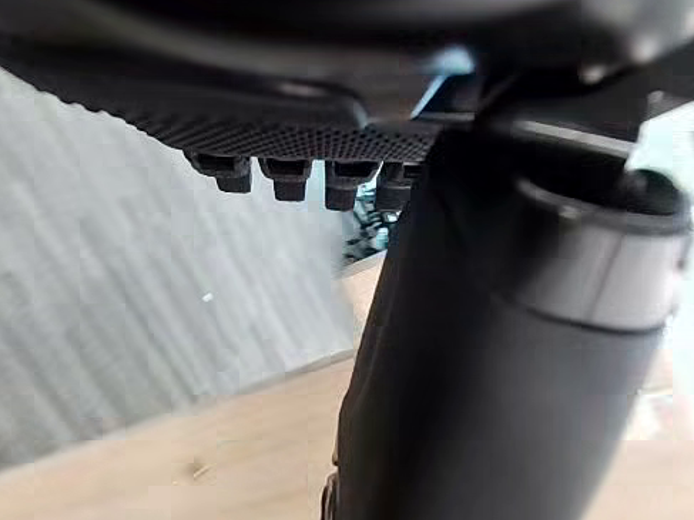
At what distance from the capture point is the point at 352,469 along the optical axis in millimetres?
64

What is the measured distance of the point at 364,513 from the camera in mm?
61

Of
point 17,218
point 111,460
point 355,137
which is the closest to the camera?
point 355,137

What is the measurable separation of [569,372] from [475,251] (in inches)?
0.64

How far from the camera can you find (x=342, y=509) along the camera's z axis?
0.221 ft

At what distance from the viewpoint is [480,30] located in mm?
43

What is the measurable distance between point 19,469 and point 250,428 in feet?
0.50

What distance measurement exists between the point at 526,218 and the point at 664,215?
14mm

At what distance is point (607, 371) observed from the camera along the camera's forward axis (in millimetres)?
46

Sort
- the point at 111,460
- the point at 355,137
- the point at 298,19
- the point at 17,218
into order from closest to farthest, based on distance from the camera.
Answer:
the point at 298,19, the point at 355,137, the point at 111,460, the point at 17,218

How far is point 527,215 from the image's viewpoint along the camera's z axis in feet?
0.14

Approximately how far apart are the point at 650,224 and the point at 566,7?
0.073 feet

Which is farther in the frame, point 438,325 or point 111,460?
point 111,460

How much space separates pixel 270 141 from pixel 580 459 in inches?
2.42

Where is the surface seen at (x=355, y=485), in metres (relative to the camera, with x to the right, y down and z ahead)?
(0.001, 0.034, 0.063)

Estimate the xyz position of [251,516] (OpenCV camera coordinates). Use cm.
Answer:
(-4.5, 12.1, 19.8)

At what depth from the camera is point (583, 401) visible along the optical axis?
4.7 centimetres

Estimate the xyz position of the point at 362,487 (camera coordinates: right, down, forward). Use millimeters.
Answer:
(2, 33, 61)

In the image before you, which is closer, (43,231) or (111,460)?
(111,460)

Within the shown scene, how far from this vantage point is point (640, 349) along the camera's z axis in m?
0.05

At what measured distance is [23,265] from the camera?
82.8cm

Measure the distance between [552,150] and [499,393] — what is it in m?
0.03

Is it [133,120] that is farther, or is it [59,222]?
[59,222]
